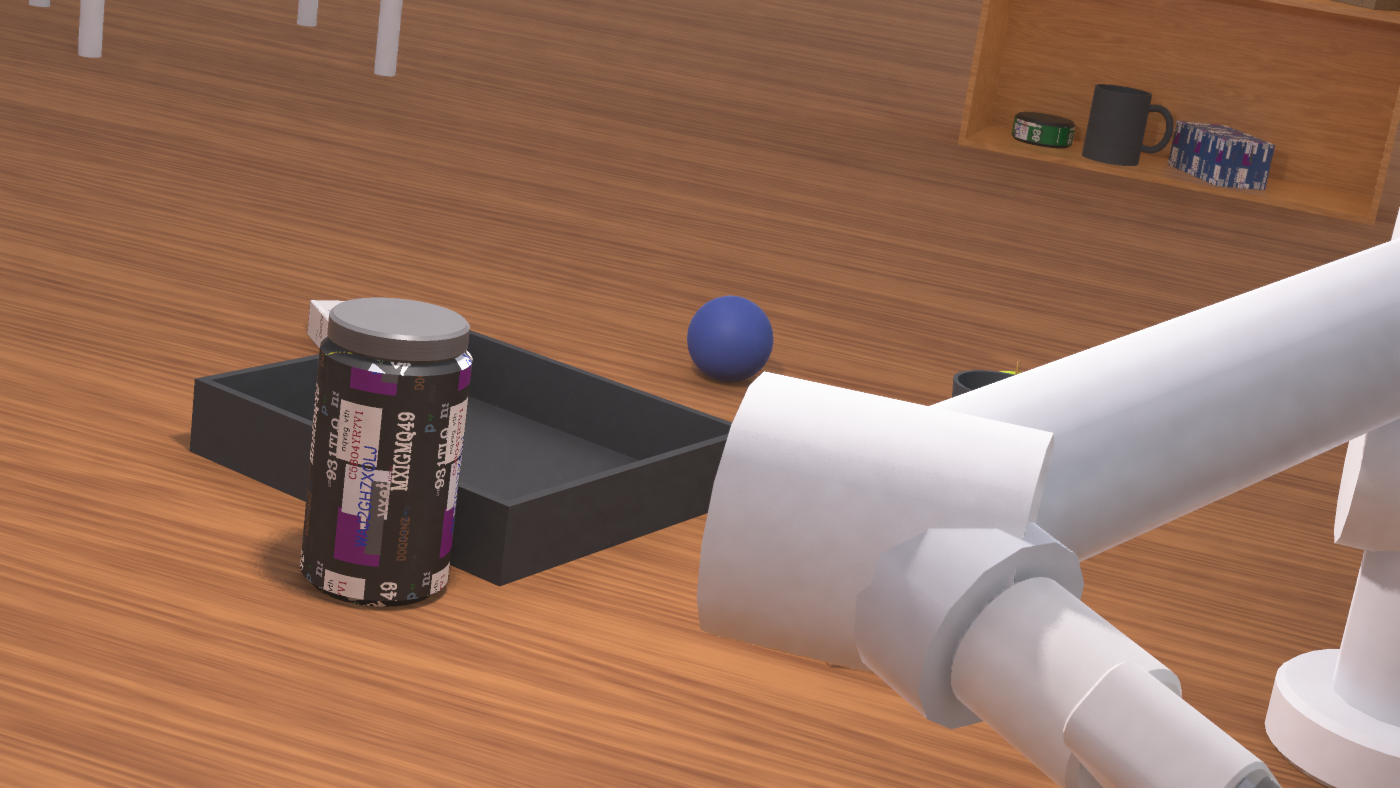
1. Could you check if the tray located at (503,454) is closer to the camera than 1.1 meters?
No
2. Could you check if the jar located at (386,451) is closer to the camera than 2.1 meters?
Yes
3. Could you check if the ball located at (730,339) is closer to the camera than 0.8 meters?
No
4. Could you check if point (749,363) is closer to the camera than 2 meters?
Yes
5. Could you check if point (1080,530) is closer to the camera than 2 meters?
Yes
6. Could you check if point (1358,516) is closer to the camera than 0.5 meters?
No
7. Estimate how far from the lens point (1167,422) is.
0.85 meters
